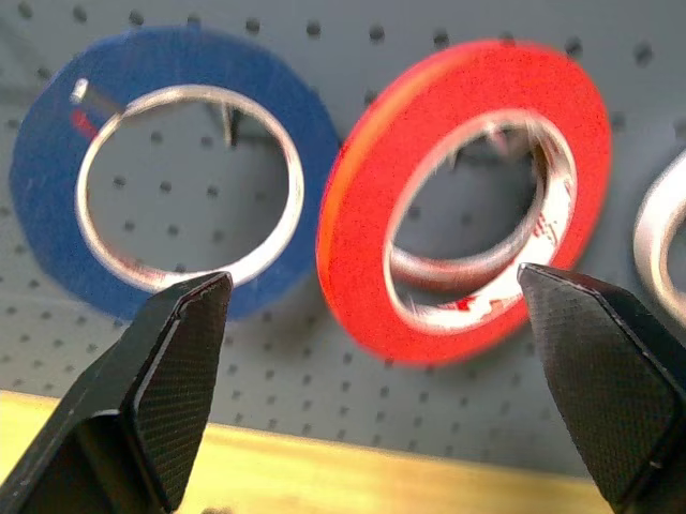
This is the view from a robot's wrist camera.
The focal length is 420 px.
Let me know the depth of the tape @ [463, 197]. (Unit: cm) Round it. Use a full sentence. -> From the viewpoint of this photo, the tape @ [463, 197] is 19 cm away.
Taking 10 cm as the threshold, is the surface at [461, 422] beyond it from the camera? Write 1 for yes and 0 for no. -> 1
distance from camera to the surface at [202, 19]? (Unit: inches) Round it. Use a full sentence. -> Relative to the camera, the surface at [202, 19] sits at a depth of 7 in.
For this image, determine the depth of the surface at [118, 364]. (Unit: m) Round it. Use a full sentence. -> The surface at [118, 364] sits 0.06 m from the camera.
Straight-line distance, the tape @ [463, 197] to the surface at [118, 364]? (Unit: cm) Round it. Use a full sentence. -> The distance from the tape @ [463, 197] to the surface at [118, 364] is 16 cm.
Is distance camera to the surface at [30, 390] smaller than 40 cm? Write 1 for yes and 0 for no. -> 1
